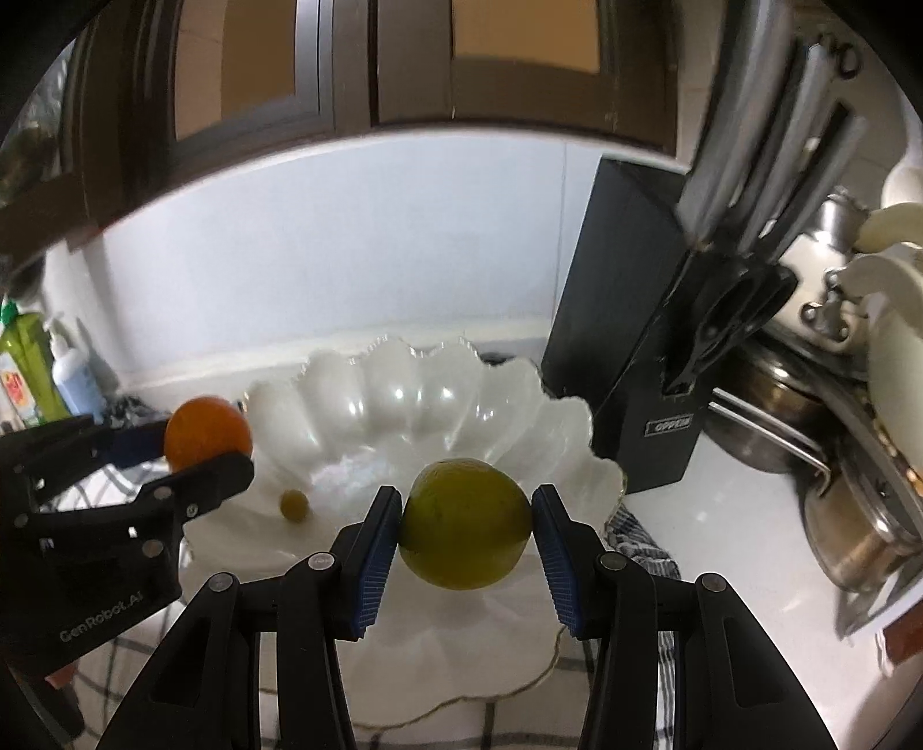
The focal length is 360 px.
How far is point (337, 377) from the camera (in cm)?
29.4
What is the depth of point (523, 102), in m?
0.273
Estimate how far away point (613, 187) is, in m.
0.173
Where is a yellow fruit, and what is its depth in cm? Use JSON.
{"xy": [466, 527], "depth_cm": 10.4}
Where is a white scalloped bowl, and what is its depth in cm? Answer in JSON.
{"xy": [353, 426], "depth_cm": 29.7}
